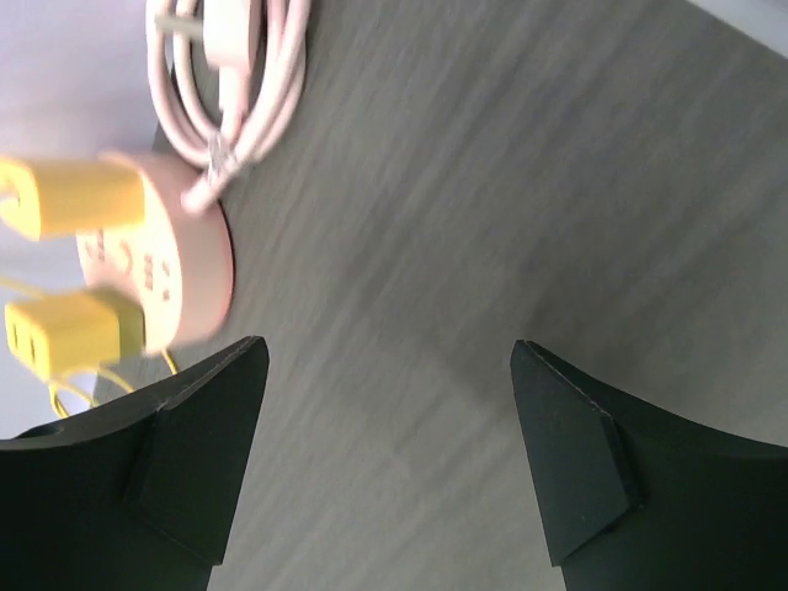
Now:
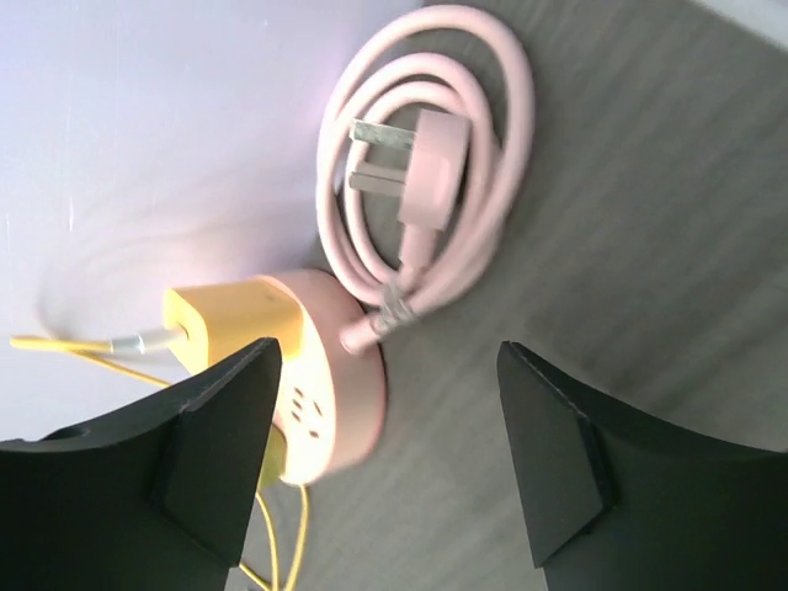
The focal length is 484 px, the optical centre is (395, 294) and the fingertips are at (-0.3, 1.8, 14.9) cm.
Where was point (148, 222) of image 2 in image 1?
out of view
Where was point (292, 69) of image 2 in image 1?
out of view
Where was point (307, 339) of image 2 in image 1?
[149, 205]
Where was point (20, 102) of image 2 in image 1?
out of view
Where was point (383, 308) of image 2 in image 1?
[211, 161]
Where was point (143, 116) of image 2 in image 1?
out of view
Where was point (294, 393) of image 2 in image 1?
[144, 262]
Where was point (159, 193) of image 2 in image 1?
out of view
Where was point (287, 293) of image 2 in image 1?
[127, 164]
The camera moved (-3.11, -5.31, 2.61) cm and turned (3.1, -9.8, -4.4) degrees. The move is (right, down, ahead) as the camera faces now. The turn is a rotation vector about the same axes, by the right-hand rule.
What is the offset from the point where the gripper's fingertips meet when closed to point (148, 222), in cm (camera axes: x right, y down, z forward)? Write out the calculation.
Match in image 1: out of view, so can't triangulate
Estimated depth ≈ 19.3 cm
Right of the camera ≈ -10.0 cm
Down from the camera ≈ -2.9 cm
Offset = (right, down, depth) − fingertips = (-10.0, -2.9, 19.3) − (-0.3, 1.8, 14.9) = (-9.7, -4.7, 4.4) cm
Between the fingers? no
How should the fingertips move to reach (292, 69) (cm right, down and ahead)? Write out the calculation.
Match in image 1: out of view, so can't triangulate
Estimated depth ≈ 18.3 cm
Right of the camera = (x − centre x) × depth ÷ focal length = (292 − 395) × 18.3 ÷ 484 = -3.9 cm
Down from the camera = (y − centre y) × depth ÷ focal length = (69 − 294) × 18.3 ÷ 484 = -8.5 cm
Offset = (right, down, depth) − fingertips = (-3.9, -8.5, 18.3) − (-0.3, 1.8, 14.9) = (-3.6, -10.3, 3.4) cm
Between the fingers? no
